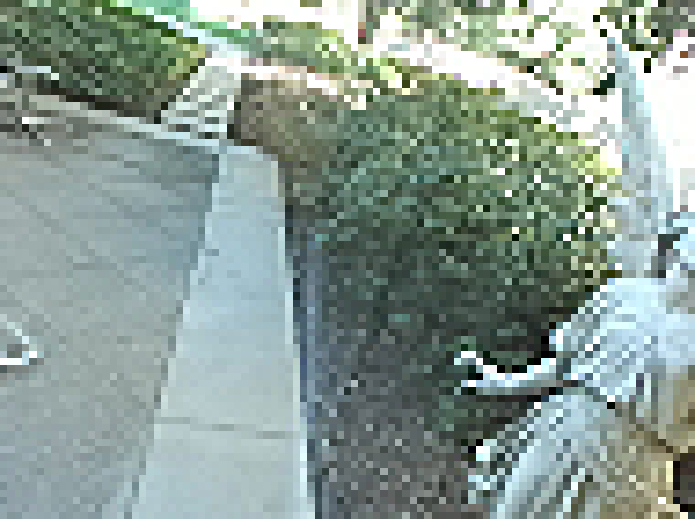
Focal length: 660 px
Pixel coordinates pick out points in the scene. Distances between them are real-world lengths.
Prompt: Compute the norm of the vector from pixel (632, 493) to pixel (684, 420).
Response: Straight line: 15.5 cm.

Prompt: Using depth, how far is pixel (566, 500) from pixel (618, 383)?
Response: About 21.2 cm apart.

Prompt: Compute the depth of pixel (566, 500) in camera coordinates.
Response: Somewhere near 99.2 cm.

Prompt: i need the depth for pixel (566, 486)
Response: 98.1 cm or so.

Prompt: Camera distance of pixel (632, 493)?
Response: 98.1 cm.

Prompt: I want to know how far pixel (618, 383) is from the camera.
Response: 92.1 cm from the camera.

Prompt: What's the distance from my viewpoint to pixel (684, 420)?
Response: I'd estimate 90.9 cm.

